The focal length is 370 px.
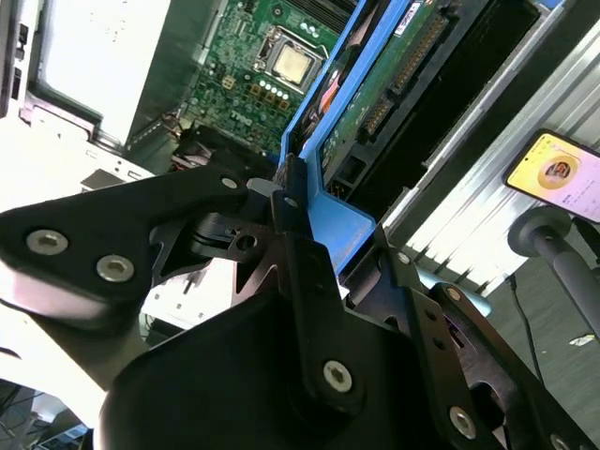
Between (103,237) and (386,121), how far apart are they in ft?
0.32

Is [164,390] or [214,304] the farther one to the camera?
[214,304]

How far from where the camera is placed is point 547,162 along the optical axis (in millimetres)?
451

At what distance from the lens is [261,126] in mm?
445

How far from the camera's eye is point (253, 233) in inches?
4.32

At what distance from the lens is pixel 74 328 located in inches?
2.65

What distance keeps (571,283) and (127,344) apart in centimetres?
52.4

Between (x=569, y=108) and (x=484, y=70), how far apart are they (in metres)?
0.42

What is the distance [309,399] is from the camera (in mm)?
61

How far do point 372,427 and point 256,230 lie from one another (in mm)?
61

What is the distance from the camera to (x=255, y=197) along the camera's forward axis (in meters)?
0.12

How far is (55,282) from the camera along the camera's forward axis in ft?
0.21

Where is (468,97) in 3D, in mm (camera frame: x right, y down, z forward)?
(56, -41, 122)

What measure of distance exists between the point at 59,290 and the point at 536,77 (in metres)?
0.31

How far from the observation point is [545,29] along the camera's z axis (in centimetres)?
24.8

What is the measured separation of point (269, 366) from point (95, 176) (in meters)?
0.50

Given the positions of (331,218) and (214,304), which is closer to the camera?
(331,218)

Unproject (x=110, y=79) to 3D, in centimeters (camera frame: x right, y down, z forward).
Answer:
(-14.9, -11.3, 29.0)

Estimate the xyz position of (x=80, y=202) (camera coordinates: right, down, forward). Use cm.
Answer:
(-4.7, -0.4, 7.9)

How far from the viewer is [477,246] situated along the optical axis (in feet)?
1.75

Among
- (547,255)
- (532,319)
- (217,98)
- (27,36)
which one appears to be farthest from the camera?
(532,319)

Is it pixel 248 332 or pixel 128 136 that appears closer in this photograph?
pixel 248 332

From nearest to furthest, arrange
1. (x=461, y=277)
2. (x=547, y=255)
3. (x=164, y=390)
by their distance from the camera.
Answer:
(x=164, y=390), (x=547, y=255), (x=461, y=277)
